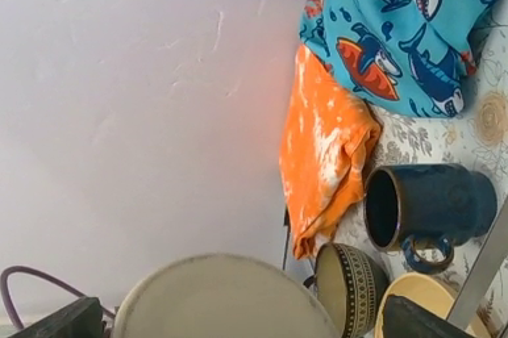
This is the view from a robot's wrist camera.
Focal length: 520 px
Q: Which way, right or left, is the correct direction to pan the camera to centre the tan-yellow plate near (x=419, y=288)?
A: Right.
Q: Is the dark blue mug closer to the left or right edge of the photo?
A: Right.
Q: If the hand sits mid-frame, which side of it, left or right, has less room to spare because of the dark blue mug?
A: Right.
